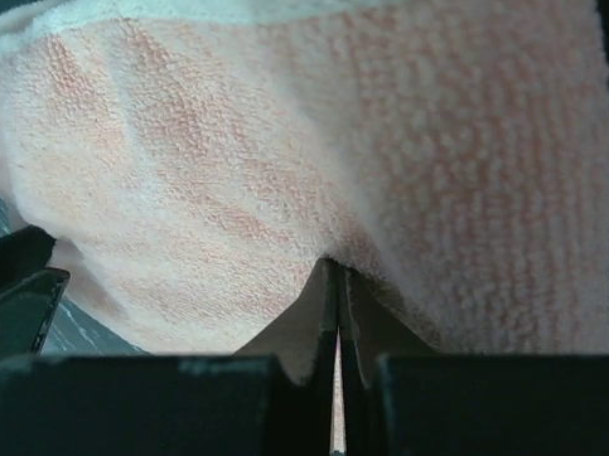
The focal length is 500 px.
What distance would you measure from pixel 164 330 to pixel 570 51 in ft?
0.76

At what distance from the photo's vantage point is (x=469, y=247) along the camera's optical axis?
103 millimetres

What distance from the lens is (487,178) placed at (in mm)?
92

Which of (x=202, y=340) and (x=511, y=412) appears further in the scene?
(x=202, y=340)

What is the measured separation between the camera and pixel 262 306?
18.0 centimetres

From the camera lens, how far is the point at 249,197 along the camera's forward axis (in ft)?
0.46

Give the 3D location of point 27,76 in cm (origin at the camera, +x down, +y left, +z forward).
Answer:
(-5.4, 9.8, 17.9)

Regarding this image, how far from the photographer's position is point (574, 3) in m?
0.07

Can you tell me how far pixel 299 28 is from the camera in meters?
0.10

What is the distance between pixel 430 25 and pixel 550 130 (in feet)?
0.09

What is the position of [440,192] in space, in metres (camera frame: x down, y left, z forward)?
(-0.007, -0.028, 0.099)

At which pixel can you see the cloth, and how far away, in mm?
(314,124), 109 mm

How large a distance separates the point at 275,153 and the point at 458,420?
3.94 inches

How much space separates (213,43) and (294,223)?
0.05 metres

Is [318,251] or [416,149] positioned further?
[318,251]

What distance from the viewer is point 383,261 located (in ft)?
0.40

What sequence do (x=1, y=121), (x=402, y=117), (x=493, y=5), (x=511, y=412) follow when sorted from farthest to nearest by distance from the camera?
(x=1, y=121), (x=402, y=117), (x=493, y=5), (x=511, y=412)

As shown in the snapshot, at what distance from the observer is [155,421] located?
0.107 feet
